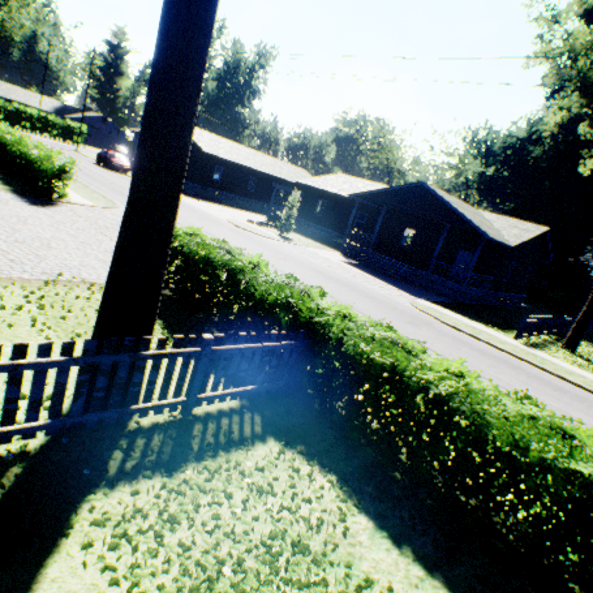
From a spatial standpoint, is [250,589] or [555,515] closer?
[250,589]

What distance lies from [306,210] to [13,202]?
30233mm

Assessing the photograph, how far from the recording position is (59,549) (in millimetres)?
3605

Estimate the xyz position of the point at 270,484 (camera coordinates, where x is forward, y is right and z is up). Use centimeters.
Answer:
(525, -34, -236)

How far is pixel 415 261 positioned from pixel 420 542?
3119 centimetres

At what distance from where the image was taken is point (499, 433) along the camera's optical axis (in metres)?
5.47

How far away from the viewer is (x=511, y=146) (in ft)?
148

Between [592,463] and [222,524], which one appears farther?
[592,463]

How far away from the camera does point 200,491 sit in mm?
4802

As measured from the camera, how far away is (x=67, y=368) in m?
4.55

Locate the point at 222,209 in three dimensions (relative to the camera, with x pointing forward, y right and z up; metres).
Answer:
(38.00, -6.88, 8.04)

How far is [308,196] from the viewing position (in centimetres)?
4246

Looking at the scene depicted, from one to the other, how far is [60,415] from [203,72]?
428 centimetres

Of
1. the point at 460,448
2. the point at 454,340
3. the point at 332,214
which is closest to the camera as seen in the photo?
the point at 460,448

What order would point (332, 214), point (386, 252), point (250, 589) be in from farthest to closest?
1. point (332, 214)
2. point (386, 252)
3. point (250, 589)

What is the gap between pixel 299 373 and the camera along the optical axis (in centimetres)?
750

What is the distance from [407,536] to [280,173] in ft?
161

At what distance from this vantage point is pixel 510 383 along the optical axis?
44.0ft

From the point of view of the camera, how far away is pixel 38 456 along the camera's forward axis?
4476 mm

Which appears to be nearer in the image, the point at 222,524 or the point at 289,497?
the point at 222,524

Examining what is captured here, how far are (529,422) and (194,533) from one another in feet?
13.8

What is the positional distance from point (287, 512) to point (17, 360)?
136 inches

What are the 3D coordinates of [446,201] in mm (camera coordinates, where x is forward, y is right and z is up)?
(27504, 9649, 6170)
